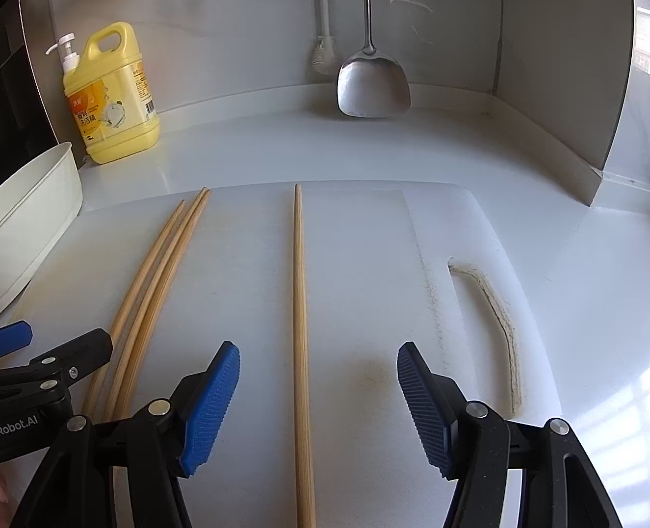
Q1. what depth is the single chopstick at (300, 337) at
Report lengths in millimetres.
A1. 137 mm

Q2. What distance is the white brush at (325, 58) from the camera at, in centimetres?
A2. 36.0 cm

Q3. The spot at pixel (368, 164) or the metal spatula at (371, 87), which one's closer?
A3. The spot at pixel (368, 164)

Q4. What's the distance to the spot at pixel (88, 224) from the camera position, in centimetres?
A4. 23.4 cm

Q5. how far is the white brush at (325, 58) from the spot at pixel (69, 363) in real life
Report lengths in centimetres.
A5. 44.6 cm

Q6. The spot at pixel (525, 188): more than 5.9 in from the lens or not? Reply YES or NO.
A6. YES

